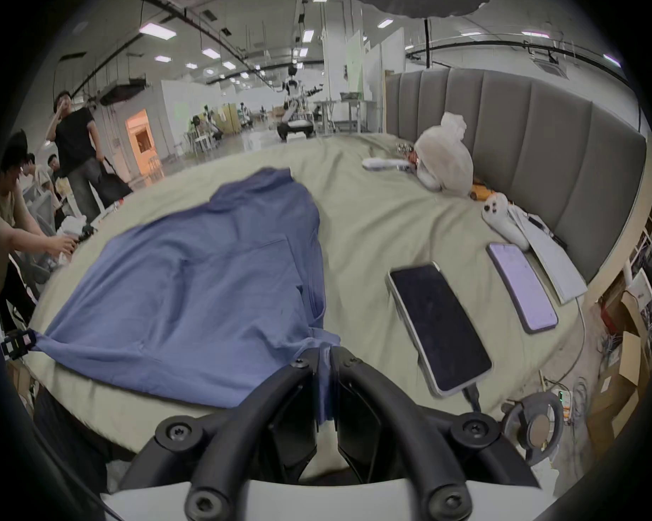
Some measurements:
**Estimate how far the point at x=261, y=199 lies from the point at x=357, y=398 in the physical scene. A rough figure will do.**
39 centimeters

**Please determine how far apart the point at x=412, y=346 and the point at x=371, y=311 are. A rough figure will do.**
6 centimeters

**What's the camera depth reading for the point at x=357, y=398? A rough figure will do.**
7 centimeters

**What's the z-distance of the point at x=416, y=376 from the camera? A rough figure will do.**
15 centimeters

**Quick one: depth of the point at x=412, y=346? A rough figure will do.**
17 centimeters

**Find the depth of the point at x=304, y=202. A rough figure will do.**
35 centimeters

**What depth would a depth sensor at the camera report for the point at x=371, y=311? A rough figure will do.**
21 centimeters

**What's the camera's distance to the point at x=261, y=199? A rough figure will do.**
38 centimeters

